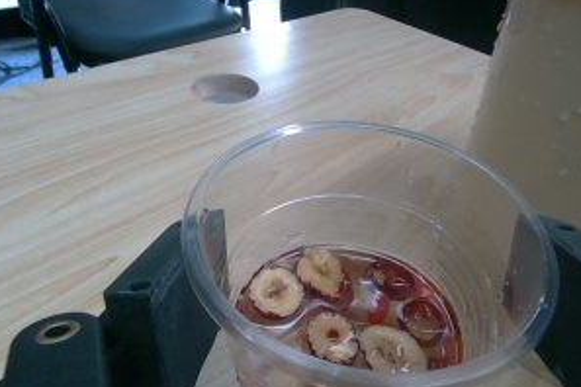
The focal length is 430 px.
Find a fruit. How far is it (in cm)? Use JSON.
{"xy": [394, 350], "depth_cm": 9.3}
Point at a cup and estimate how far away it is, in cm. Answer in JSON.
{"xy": [360, 186], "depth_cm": 12.0}
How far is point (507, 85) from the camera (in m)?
0.131
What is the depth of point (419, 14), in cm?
129.4
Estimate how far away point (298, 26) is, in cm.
42.5
